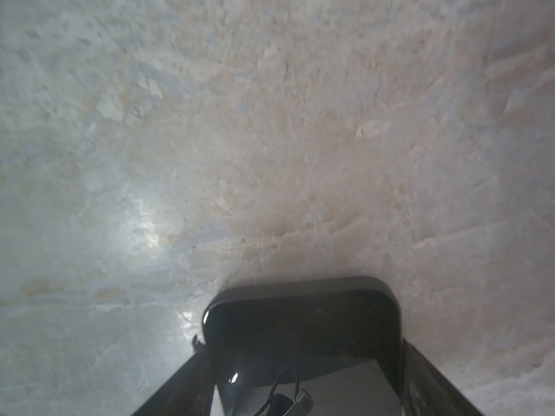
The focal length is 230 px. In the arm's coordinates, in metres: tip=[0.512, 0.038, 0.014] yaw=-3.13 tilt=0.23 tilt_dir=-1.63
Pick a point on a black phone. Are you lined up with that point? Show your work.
Black phone: at (306, 348)
Spot straight below the gripper: (309, 347)
Gap right in the image ≈ -0.002 m
Gap up in the image ≈ 0.006 m
Image right, in the arm's axes = (cos(yaw), sin(yaw)) = (cos(-3.13), sin(-3.13)) = (-1.000, -0.012)
Image up, in the arm's axes = (-sin(yaw), cos(yaw)) = (0.012, -1.000)
Move = gap right × image right + gap up × image up = -0.002 × (-1.000, -0.012) + 0.006 × (0.012, -1.000) = (0.002, -0.006) m
Target = tip + move = (0.512, 0.038) + (0.002, -0.006) = (0.514, 0.032) m
Distance to move = √(0.002² + (-0.006)²) = 0.006 m
Lined up (within 0.02 m)? 0.006 < 0.02, so yes
